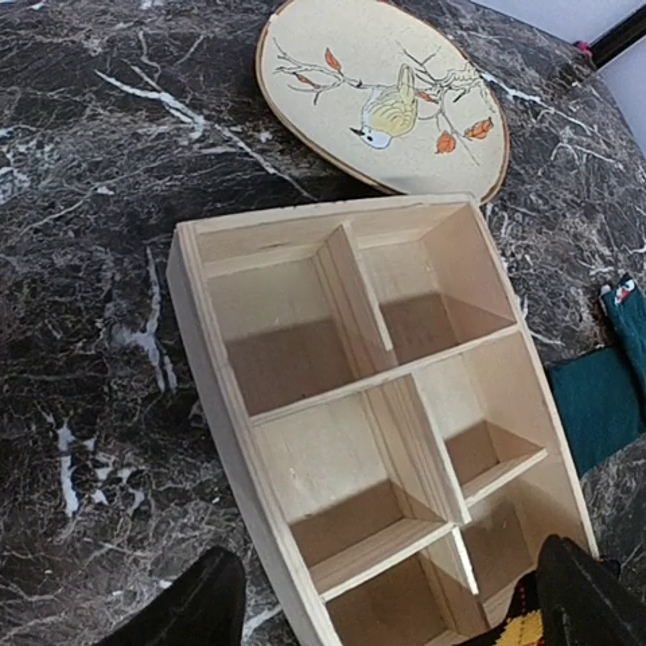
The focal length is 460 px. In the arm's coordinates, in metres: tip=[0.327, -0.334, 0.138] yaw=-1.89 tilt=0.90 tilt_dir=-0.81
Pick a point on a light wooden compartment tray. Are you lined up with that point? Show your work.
Light wooden compartment tray: at (388, 487)
Spot straight below the gripper: (285, 534)
Gap right in the picture ≈ 0.072 m
Gap up in the picture ≈ 0.017 m
Picture right, in the arm's axes = (cos(yaw), sin(yaw)) = (cos(-1.89), sin(-1.89)) = (-0.314, -0.949)
Picture up, in the arm's axes = (-sin(yaw), cos(yaw)) = (0.949, -0.314)
Move = gap right × picture right + gap up × picture up = 0.072 × (-0.314, -0.949) + 0.017 × (0.949, -0.314) = (-0.006, -0.074) m
Target = tip + move = (0.327, -0.334) + (-0.006, -0.074) = (0.321, -0.408) m
Distance to move = √((-0.006)² + (-0.074)²) = 0.074 m
Lined up (within 0.02 m)? 0.074 ≥ 0.02, so no
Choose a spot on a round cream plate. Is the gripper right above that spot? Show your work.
Round cream plate: at (361, 80)
Spot straight below the gripper: (285, 534)
Gap right in the picture ≈ 0.045 m
Gap up in the picture ≈ 0.277 m
Picture right, in the arm's axes = (cos(yaw), sin(yaw)) = (cos(-1.89), sin(-1.89)) = (-0.314, -0.949)
Picture up, in the arm's axes = (-sin(yaw), cos(yaw)) = (0.949, -0.314)
Move = gap right × picture right + gap up × picture up = 0.045 × (-0.314, -0.949) + 0.277 × (0.949, -0.314) = (0.249, -0.130) m
Target = tip + move = (0.327, -0.334) + (0.249, -0.130) = (0.576, -0.464) m
Distance to move = √(0.249² + (-0.130)²) = 0.281 m
Lined up (within 0.02 m)? 0.281 ≥ 0.02, so no
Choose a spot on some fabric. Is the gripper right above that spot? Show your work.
Fabric: at (606, 390)
Spot straight below the gripper: (285, 534)
Gap right in the picture ≈ 0.270 m
Gap up in the picture ≈ 0.081 m
Picture right, in the arm's axes = (cos(yaw), sin(yaw)) = (cos(-1.89), sin(-1.89)) = (-0.314, -0.949)
Picture up, in the arm's axes = (-sin(yaw), cos(yaw)) = (0.949, -0.314)
Move = gap right × picture right + gap up × picture up = 0.270 × (-0.314, -0.949) + 0.081 × (0.949, -0.314) = (-0.008, -0.282) m
Target = tip + move = (0.327, -0.334) + (-0.008, -0.282) = (0.319, -0.616) m
Distance to move = √((-0.008)² + (-0.282)²) = 0.282 m
Lined up (within 0.02 m)? 0.282 ≥ 0.02, so no
